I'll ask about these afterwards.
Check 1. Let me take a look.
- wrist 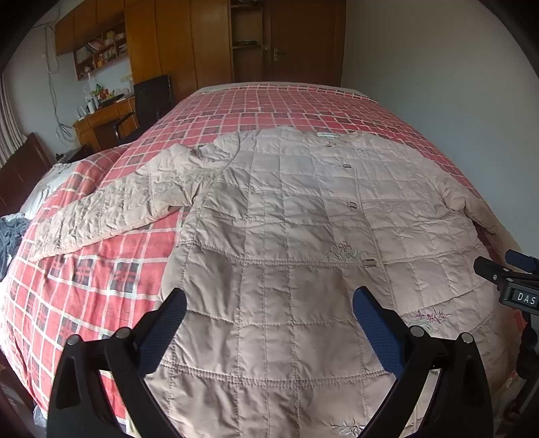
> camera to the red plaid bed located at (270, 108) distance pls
about 595mm
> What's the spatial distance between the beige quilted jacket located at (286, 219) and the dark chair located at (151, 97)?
about 2268mm
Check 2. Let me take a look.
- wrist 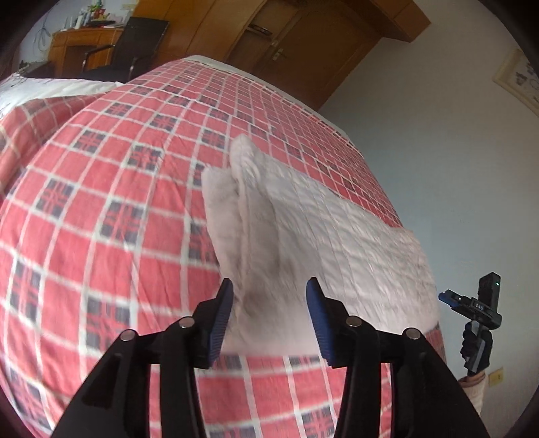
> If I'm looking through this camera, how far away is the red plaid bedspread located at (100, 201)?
about 161mm
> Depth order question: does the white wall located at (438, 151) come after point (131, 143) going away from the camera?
yes
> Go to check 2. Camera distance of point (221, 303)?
about 93mm
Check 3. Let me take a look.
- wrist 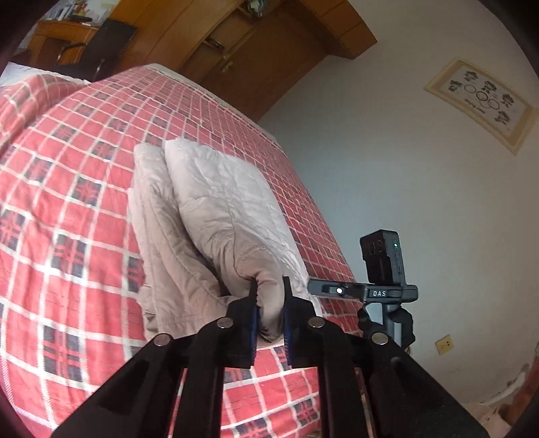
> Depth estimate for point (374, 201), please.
about 1226mm
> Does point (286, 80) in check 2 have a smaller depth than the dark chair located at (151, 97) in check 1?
no
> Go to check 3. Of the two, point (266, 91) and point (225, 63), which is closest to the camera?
point (225, 63)
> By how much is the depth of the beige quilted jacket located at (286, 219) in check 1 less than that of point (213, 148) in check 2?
58mm
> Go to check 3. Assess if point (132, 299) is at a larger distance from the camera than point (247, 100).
no
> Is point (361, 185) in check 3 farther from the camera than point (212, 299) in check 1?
yes
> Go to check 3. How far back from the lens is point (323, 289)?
about 283mm
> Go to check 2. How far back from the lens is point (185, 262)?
about 185mm
